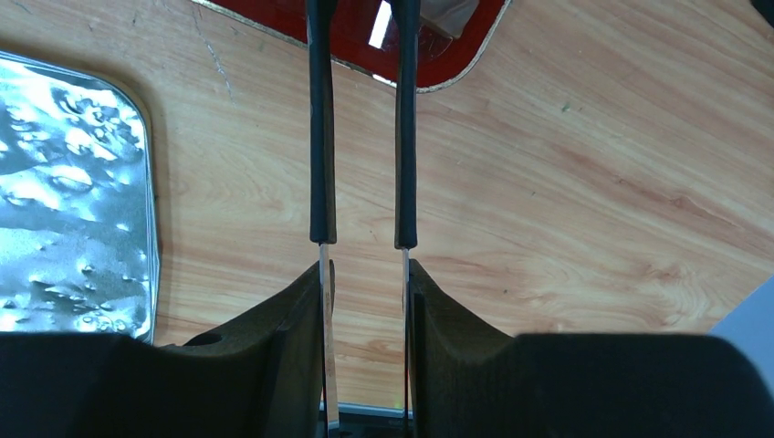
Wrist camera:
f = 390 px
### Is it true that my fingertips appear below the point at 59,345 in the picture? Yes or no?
No.

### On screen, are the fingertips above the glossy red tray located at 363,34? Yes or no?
No.

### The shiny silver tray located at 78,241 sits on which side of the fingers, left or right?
I'd say left.

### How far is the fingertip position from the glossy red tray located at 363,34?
About 10.7 cm.

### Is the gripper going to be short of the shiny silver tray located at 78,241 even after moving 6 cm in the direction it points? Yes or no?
no

